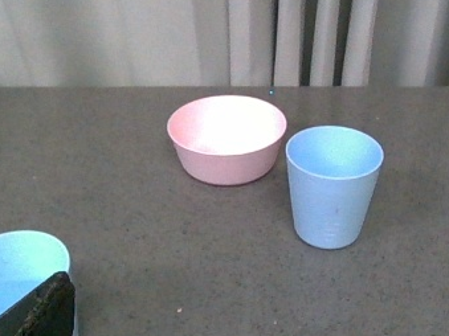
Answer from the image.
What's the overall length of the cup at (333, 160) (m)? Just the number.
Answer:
0.104
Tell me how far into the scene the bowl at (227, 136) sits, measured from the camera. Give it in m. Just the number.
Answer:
0.591
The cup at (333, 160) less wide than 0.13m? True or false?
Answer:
true
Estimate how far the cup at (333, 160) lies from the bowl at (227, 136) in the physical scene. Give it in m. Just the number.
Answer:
0.166
